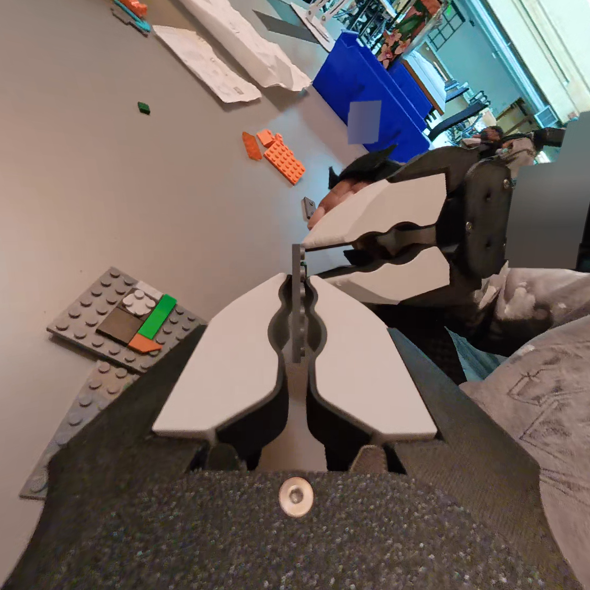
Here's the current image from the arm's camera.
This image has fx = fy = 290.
The camera sees pixel (x=125, y=491) at a depth of 5 centimeters.
Seen from the camera, pixel (x=361, y=243) lies at a depth of 20 centimeters.
Relative to the camera, pixel (x=453, y=361) sits at a depth of 35 centimeters.
The estimated distance from pixel (x=209, y=150) to pixel (x=158, y=486) is 29 centimeters.
The real-world distance between pixel (x=41, y=434) and pixel (x=361, y=243) is approximately 20 centimeters.
The estimated distance from pixel (x=453, y=361) to pixel (x=125, y=491) is 38 centimeters.
